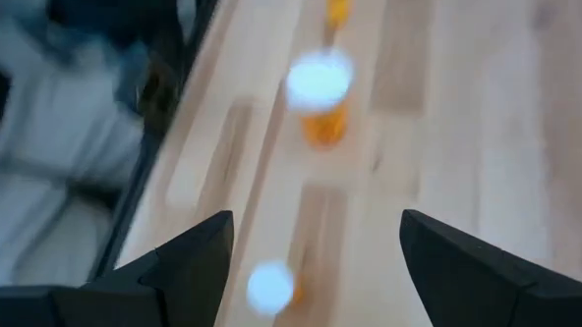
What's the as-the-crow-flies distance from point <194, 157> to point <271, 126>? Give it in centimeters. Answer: 8cm
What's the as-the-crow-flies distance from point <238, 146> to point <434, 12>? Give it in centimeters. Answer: 23cm
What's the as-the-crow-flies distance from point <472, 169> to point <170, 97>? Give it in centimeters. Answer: 27cm
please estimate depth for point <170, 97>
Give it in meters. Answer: 0.31m
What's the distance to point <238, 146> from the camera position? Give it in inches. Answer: 12in
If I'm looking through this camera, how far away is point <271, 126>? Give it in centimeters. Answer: 30cm
